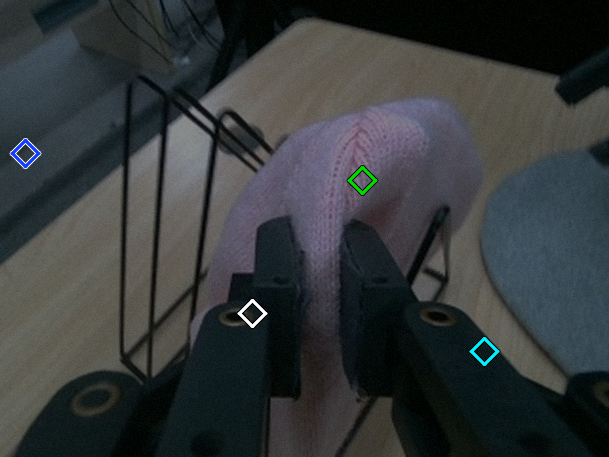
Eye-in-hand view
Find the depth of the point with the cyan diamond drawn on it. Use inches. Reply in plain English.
Around 2.5 in.
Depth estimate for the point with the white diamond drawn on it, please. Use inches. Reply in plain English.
Close to 2.8 in.
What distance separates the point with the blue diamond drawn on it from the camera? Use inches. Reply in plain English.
Around 51.5 in.
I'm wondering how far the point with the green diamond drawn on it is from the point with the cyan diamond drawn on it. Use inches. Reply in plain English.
Around 2.0 in, point to point.
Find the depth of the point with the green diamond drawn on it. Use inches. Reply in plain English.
Close to 4.0 in.
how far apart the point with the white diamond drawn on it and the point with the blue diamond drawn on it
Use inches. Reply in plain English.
Best guess: 61.8 in.
